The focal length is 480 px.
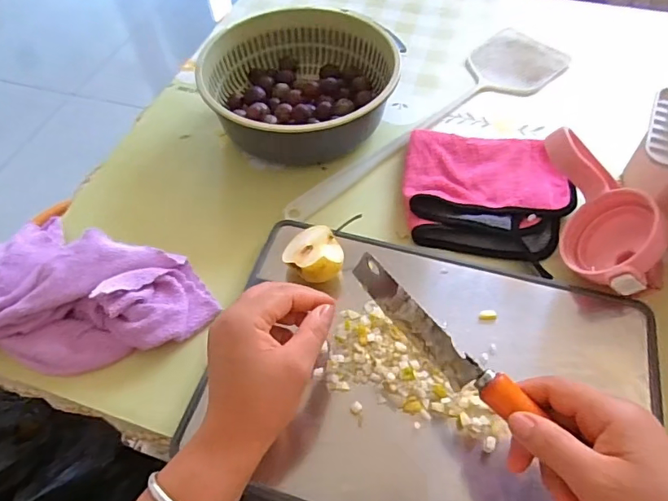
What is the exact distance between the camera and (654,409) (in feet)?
1.218

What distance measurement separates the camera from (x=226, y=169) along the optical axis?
556 millimetres

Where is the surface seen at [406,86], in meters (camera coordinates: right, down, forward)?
(0.095, -0.215, 0.634)

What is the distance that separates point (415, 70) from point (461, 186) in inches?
8.97

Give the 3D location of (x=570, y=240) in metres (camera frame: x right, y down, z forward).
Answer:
(0.229, -0.010, 0.471)

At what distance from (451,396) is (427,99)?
392mm

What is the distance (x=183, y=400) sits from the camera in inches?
15.65

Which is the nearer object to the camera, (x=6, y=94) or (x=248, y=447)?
(x=248, y=447)

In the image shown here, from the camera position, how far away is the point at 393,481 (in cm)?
40.9

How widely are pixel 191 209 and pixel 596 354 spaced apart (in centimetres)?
41.8

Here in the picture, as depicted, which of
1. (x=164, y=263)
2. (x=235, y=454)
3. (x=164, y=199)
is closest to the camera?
(x=235, y=454)

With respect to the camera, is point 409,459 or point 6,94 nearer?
point 409,459

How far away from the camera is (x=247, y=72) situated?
62.0cm

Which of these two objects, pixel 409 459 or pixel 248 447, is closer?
pixel 248 447

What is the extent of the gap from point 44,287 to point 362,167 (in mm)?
336

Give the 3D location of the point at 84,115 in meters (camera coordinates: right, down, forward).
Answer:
(-0.786, -0.426, 1.509)

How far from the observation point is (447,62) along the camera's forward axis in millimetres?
655

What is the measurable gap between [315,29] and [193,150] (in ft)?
0.718

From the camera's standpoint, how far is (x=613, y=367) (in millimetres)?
398

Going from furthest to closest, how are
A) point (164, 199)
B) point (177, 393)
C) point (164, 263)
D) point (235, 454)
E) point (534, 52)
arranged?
1. point (534, 52)
2. point (164, 199)
3. point (164, 263)
4. point (177, 393)
5. point (235, 454)

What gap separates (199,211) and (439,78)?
35.9cm

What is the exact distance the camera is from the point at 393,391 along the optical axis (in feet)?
1.257

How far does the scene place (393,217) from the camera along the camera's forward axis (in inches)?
19.86
